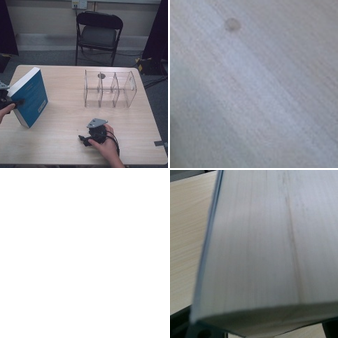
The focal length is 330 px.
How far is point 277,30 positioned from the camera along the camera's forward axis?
0.405 feet

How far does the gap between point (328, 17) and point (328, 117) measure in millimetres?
41

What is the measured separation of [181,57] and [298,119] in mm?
47

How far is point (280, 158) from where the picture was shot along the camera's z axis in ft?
0.337

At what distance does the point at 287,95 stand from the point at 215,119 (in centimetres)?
2.6

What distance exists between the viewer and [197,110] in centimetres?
11.0

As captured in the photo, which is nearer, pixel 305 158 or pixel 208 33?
pixel 305 158

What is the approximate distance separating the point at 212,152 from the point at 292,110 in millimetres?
29

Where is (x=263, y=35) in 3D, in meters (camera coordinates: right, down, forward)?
(0.004, -0.019, 0.123)

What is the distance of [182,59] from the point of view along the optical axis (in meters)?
0.118

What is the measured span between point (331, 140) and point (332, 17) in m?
0.049

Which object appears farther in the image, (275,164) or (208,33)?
(208,33)

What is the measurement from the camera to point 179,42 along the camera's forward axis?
121mm

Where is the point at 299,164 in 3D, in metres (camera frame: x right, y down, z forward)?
(0.014, 0.025, 0.102)

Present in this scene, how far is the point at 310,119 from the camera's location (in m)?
0.108

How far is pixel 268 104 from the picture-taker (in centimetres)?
11.0

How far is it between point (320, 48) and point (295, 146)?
38 millimetres

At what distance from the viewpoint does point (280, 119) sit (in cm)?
10.8

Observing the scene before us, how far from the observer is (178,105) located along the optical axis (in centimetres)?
11.1

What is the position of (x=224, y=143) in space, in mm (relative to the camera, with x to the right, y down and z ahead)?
(-9, 19, 105)
